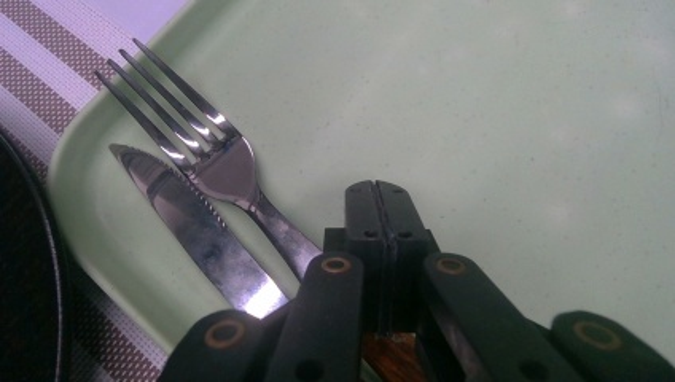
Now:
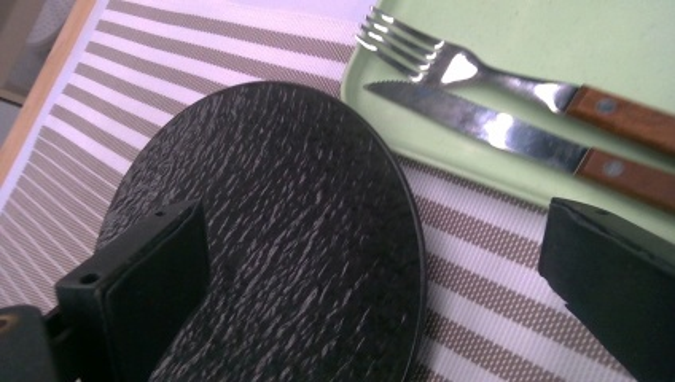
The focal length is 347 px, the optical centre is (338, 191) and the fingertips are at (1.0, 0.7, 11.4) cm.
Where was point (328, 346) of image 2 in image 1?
out of view
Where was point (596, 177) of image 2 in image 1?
out of view
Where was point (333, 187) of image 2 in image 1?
out of view
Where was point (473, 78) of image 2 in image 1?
[243, 198]
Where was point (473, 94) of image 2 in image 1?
[237, 218]
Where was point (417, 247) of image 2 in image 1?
out of view
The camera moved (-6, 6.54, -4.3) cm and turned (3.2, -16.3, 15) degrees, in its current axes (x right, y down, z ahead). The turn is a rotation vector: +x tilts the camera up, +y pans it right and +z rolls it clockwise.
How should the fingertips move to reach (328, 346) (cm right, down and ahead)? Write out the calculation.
In image 1: out of view, so can't triangulate
Estimated depth ≈ 15.5 cm
Right of the camera = (x - centre x) * depth / focal length = (328 - 338) * 15.5 / 347 = -0.4 cm
Down from the camera = (y - centre y) * depth / focal length = (346 - 191) * 15.5 / 347 = 6.9 cm
Offset = (right, down, depth) - fingertips = (-0.4, 6.9, 15.5) - (1.0, 0.7, 11.4) = (-1.4, 6.2, 4.1) cm
Between the fingers? no
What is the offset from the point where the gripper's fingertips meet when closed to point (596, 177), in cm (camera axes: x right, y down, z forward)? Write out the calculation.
In image 1: out of view, so can't triangulate
Estimated depth ≈ 13.1 cm
Right of the camera ≈ 9.9 cm
Down from the camera ≈ -0.5 cm
Offset = (right, down, depth) - fingertips = (9.9, -0.5, 13.1) - (1.0, 0.7, 11.4) = (8.9, -1.2, 1.7) cm
Between the fingers? no
